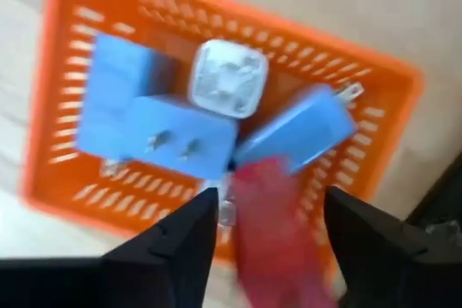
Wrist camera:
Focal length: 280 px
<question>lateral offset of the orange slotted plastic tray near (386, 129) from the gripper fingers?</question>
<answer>Right by 50 mm.</answer>
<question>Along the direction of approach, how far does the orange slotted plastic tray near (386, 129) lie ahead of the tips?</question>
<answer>21 mm.</answer>
